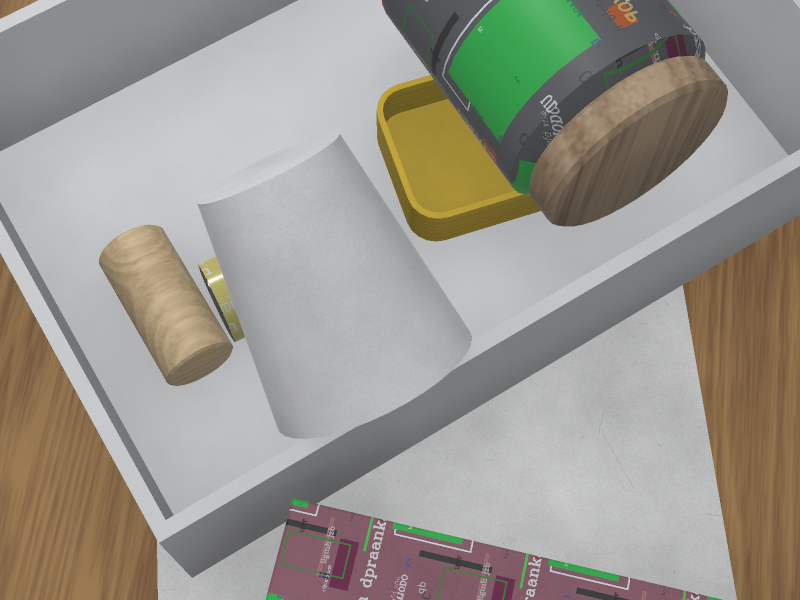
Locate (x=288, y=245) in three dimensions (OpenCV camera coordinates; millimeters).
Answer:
(-34, -17, 393)

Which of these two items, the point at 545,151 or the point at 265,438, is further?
the point at 265,438

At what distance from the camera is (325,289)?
0.395 m

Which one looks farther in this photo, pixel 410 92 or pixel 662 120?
pixel 410 92

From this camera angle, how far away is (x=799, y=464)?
48.9 centimetres

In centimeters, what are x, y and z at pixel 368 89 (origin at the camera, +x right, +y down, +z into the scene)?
(-1.3, -8.9, 54.1)

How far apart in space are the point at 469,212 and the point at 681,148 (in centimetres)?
8.4

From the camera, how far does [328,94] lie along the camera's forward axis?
0.540m

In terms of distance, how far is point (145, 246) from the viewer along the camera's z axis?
0.485 m

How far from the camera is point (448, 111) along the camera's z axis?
0.534 meters

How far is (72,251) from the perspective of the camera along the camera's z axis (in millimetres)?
513

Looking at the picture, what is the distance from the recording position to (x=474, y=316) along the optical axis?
0.506 m

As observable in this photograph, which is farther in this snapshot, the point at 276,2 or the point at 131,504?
the point at 276,2

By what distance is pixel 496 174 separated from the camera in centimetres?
52.4

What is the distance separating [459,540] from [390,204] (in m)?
0.158

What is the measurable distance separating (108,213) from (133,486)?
151mm

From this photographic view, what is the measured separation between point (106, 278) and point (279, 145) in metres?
0.090
